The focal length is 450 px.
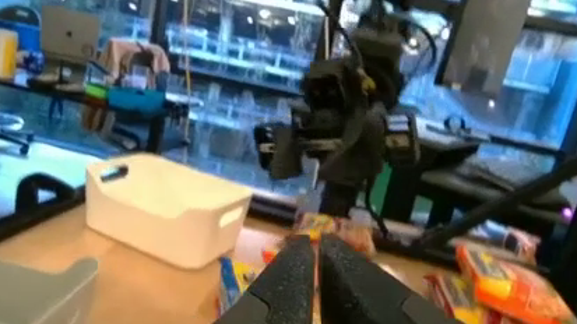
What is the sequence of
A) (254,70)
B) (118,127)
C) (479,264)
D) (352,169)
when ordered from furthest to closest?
(254,70) > (118,127) > (479,264) > (352,169)

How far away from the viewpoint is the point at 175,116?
2329mm

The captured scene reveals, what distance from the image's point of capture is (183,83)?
10.533ft

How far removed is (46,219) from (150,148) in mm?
1816

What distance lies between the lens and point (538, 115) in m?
3.049

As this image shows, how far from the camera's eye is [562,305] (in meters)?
0.496

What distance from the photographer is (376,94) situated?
0.524m

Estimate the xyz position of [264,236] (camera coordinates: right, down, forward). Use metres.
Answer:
(-0.037, 0.113, 0.680)

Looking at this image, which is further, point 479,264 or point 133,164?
point 133,164

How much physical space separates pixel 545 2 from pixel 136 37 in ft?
8.890

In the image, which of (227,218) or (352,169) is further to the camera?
(227,218)

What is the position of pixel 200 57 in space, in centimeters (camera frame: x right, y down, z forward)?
(-63.2, -74.3, 322.5)

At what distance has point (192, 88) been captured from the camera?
3.262 m

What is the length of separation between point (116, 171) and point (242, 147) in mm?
2661

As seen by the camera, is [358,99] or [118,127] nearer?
[358,99]

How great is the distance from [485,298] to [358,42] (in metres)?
0.312

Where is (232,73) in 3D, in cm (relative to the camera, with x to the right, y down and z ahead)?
(-40.2, -63.1, 322.4)

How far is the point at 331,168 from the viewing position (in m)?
0.420

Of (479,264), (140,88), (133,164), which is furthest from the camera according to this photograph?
(140,88)

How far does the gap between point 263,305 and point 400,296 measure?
0.073 feet

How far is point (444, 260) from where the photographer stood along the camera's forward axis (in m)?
0.710

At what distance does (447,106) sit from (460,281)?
2.661 meters

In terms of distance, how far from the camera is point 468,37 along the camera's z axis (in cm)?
106.2
